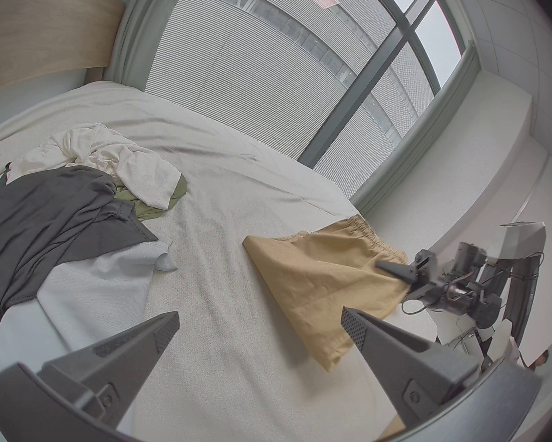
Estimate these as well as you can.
<question>Tell me how far into the scene point 331,156 sits, measured from the camera. (in mm) Digits only.</question>
<answer>1487</answer>
<question>How far is point 228,218 from where the picture was taken? (in mm) Digits only.</question>
<answer>379</answer>
<question>How far from the camera would you say point 196,193 is? (in mm) Digits only.</question>
<answer>374</answer>
